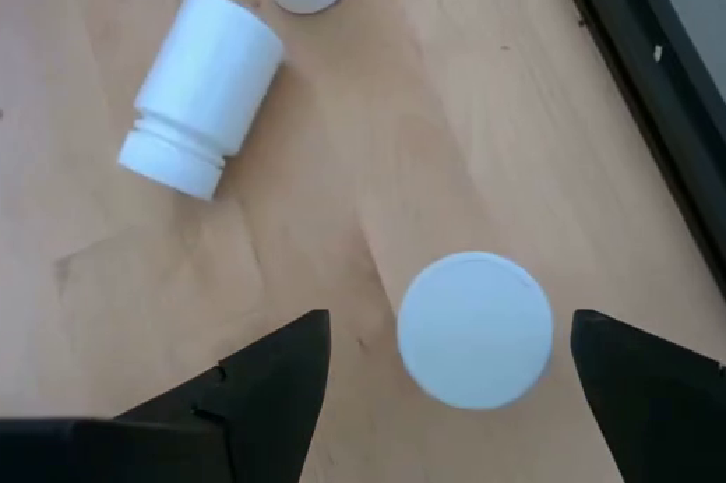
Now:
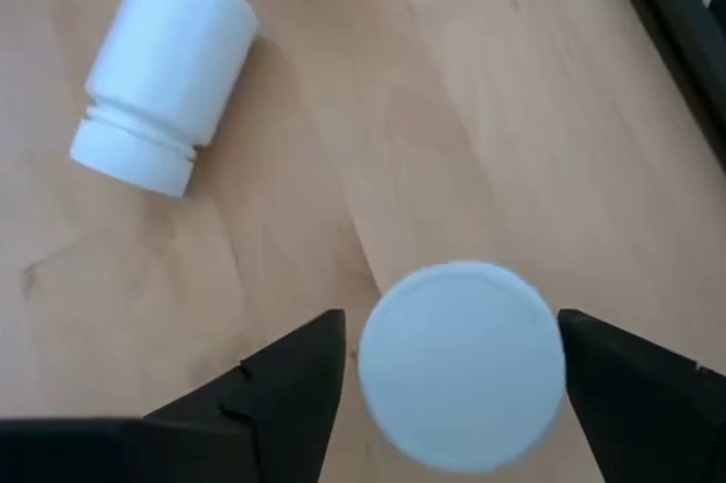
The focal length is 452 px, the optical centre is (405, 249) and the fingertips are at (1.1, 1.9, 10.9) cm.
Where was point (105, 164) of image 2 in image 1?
[148, 169]
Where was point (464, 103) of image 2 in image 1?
[460, 128]
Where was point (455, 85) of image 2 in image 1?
[453, 113]
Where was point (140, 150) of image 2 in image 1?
[178, 158]
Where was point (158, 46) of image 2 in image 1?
[200, 70]
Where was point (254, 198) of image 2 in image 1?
[275, 204]
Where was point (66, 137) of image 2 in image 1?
[112, 145]
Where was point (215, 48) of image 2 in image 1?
[249, 72]
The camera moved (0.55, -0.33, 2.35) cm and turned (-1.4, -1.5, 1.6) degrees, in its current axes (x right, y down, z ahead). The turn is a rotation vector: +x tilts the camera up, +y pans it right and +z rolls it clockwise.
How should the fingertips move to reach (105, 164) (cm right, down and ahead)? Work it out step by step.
Same point in image 1: (148, 169)
Lens distortion: small
Without the rotation = (148, 169) rotated by (1.4, 1.5, -1.6) degrees = (160, 166)
Disparity in x = 160 - 105 = 55 px
Pixels from centre = 160 - 405 = -245 px
Depth = (focal length × move right - pixels from centre × move ahead) / disparity = (452 × 0.55 - (-245) × 2.35) / 55 = (248.6 - (-575.75)) / 55 = 824.35 / 55 = 15.0 cm
Right of the camera ≈ -10.1 cm
Down from the camera ≈ -2.9 cm
From the fingertips = (right, down, depth) - fingertips = (-10.1, -2.9, 15.0) - (1.1, 1.9, 10.9) = (-11.2, -4.8, 4.1) cm
If I closed now, would that point be between the fingertips? no
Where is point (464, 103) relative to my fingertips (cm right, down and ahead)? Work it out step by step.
Same point in image 1: (460, 128)
Lens distortion: small
Without the rotation = (460, 128) rotated by (1.4, 1.5, -1.6) degrees = (469, 114)
Disparity in y = 114 - 103 = 11 px
Pixels from centre = 114 - 249 = -135 px
Depth = (focal length × move down - pixels from centre × move ahead) / disparity = (452 × (-0.33) - (-135) × 2.35) / 11 = (-149.16 - (-317.25)) / 11 = 168.09 / 11 = 15.3 cm
Right of the camera = (x - centre x) × depth / focal length = (464 - 405) × 15.3 / 452 = 2.0 cm
Down from the camera = (y - centre y) × depth / focal length = (103 - 249) × 15.3 / 452 = -4.9 cm
From the fingertips = (right, down, depth) - fingertips = (2.0, -4.9, 15.3) - (1.1, 1.9, 10.9) = (0.9, -6.8, 4.4) cm
If I closed now, would that point be between the fingertips? no
